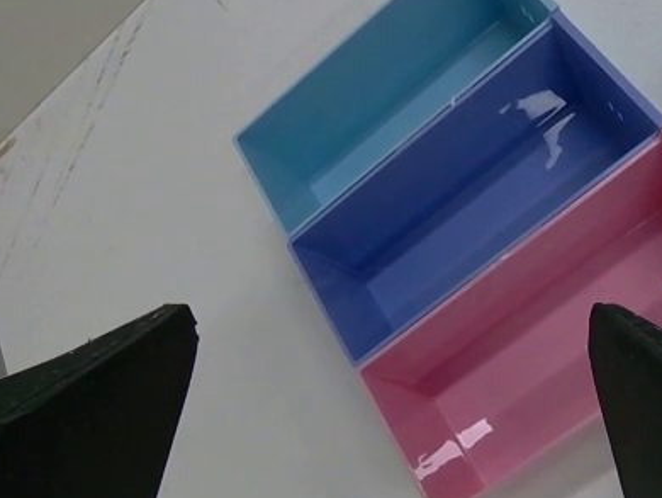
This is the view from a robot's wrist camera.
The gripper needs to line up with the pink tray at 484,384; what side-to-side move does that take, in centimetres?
Right 4 centimetres

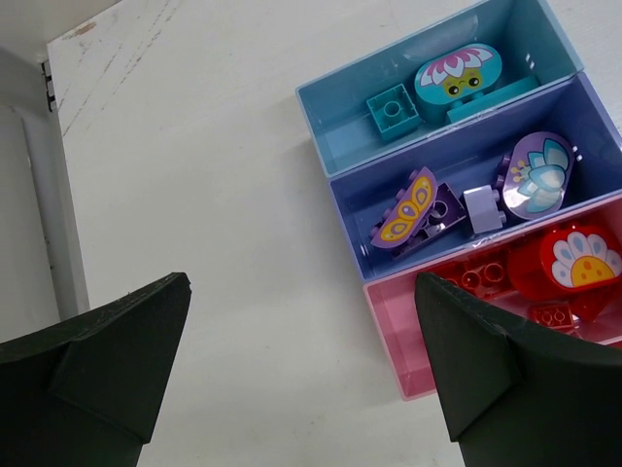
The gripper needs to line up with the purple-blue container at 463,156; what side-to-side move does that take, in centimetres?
Right 12 centimetres

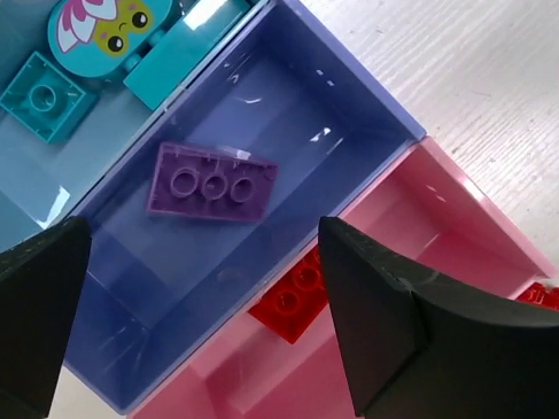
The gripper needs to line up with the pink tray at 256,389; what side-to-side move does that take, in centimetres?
Right 3 centimetres

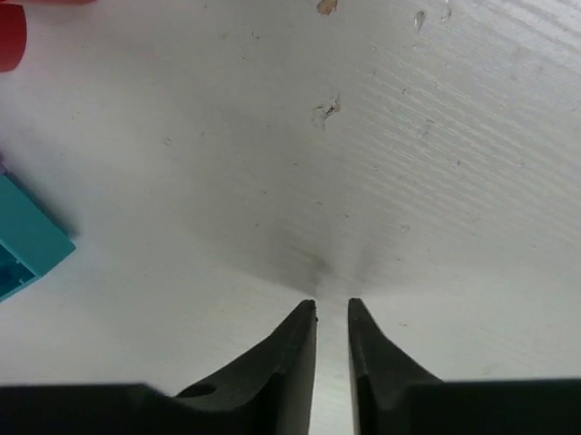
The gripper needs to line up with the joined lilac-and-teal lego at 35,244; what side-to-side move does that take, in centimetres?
Left 9 centimetres

